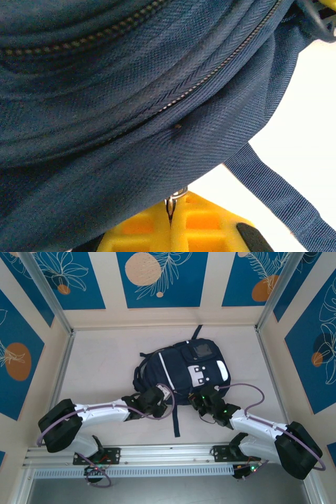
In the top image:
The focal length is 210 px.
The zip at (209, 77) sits 73 mm from the camera.
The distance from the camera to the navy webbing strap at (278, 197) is 142 mm.
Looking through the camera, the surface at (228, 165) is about 145 mm away.
